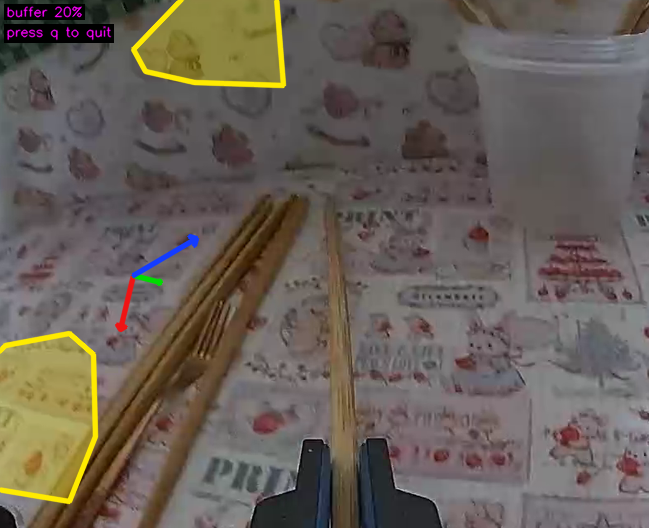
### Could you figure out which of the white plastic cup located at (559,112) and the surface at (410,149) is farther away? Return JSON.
{"answer": "surface at (410,149)"}

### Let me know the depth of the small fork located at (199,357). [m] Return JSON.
{"answer_m": 0.220}

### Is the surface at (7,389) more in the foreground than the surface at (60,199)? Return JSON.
{"answer": true}

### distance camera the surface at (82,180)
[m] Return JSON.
{"answer_m": 0.385}

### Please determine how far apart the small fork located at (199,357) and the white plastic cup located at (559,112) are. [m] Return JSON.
{"answer_m": 0.191}

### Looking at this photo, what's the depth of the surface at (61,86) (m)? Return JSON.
{"answer_m": 0.331}

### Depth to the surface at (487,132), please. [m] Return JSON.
{"answer_m": 0.240}

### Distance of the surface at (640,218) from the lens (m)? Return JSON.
{"answer_m": 0.234}

